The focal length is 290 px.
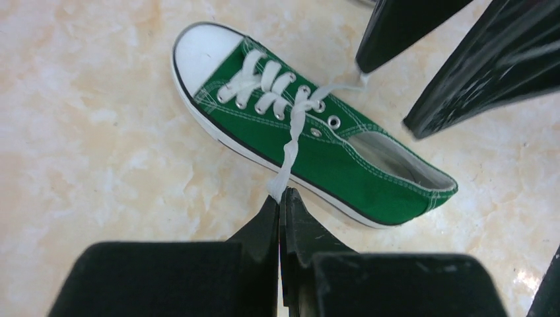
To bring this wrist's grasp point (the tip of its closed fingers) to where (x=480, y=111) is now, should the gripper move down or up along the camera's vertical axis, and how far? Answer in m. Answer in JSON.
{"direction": "up", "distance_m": 0.038}

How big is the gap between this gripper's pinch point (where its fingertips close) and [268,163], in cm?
9.7

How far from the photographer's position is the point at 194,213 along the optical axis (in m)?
0.253

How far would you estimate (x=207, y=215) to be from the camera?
0.830 ft

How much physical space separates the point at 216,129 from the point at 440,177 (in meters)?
0.177

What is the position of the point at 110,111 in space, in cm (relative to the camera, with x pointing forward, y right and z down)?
(27.1, -16.7, -4.5)

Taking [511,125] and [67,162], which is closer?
[67,162]

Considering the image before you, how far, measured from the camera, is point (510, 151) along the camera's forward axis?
10.91 inches

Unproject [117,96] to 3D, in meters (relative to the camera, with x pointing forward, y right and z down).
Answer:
(0.275, -0.162, -0.060)

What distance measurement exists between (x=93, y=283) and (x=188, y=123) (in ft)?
0.840

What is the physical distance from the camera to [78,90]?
0.902 feet

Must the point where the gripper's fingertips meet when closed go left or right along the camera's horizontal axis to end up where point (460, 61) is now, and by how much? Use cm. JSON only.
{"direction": "right", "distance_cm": 5.7}

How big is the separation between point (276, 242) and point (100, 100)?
270 millimetres

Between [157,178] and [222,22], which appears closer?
[157,178]

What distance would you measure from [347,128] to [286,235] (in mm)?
137

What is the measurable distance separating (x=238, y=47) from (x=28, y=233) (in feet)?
0.792

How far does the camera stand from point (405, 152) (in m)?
0.205

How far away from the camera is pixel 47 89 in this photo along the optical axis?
0.900 ft

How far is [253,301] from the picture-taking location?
4.4cm

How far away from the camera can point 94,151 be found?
0.860 feet

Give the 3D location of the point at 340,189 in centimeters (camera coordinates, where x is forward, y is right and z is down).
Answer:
(22.8, 4.4, 2.4)

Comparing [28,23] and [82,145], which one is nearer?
[82,145]

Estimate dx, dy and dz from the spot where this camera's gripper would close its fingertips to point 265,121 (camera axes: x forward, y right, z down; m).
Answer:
(0.084, -0.015, -0.050)

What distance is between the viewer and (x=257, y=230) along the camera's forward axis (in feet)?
0.300

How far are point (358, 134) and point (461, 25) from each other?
0.211 m
